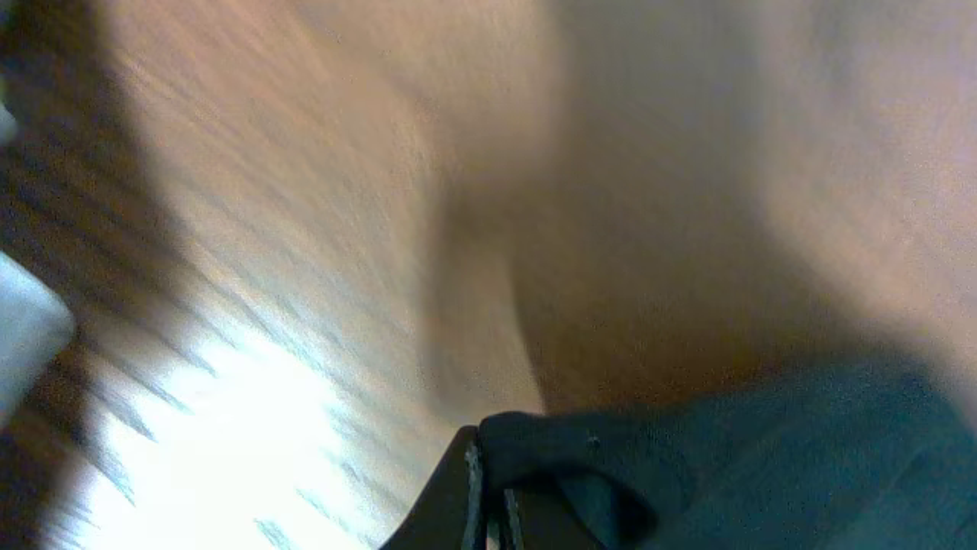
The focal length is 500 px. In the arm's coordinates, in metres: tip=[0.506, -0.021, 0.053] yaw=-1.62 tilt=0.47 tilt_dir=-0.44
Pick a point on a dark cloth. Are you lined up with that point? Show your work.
Dark cloth: pixel (718, 457)
Where the gripper would land: (453, 382)
Offset right in the image ~ 0.086 m
Offset up in the image ~ -0.027 m
Image right, in the arm's axes = (cos(yaw), sin(yaw)) = (cos(-1.62), sin(-1.62)) = (-0.049, -0.999)
Image up, in the arm's axes = (-sin(yaw), cos(yaw)) = (0.999, -0.049)
Move = offset right * image right + offset up * image up = 0.086 * (-0.049, -0.999) + (-0.027) * (0.999, -0.049) = (-0.031, -0.085) m
Target = tip + move = (0.506, -0.021) + (-0.031, -0.085) = (0.475, -0.106) m
Length of the move = sqrt((-0.031)**2 + (-0.085)**2) = 0.090 m
Lined up (within 0.02 m)? 0.090 >= 0.02, so no
